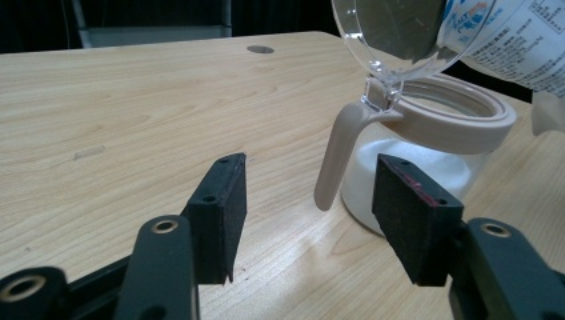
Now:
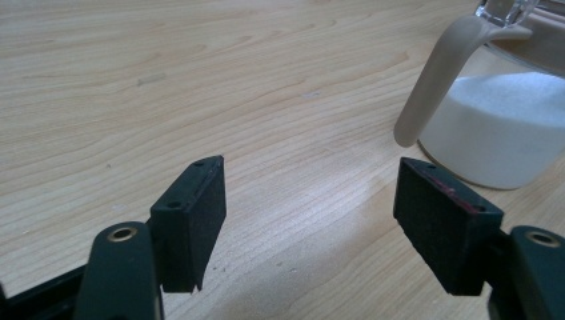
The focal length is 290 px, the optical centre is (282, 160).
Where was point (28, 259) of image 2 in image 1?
out of view
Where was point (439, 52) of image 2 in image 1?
[336, 131]
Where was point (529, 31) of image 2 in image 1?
[401, 115]
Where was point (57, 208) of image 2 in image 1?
out of view
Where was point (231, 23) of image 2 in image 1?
[176, 93]
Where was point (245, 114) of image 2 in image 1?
[181, 183]
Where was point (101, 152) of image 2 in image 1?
[22, 234]
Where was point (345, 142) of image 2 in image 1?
[275, 206]
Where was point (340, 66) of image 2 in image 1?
[277, 131]
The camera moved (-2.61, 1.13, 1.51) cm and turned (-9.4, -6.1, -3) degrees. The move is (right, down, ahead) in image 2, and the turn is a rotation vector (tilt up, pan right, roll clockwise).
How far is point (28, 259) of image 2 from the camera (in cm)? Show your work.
In image 1: out of view, so can't triangulate
Estimated depth ≈ 12.4 cm
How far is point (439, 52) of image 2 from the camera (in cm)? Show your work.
In image 1: (336, 131)
Lens distortion: small
Corrected for the turn = (336, 131) rotated by (9.4, 6.1, 3) degrees = (374, 84)
Parallax in x = 374 − 439 = -65 px
Pixels from centre = 374 − 282 = 92 px
Depth = (focal length × move right − pixels from centre × move ahead) ÷ parallax = (290 × (-2.61) − 92 × 1.51) ÷ (-65) = (-756.9 − 138.92) ÷ (-65) = -895.82 ÷ (-65) = 13.8 cm
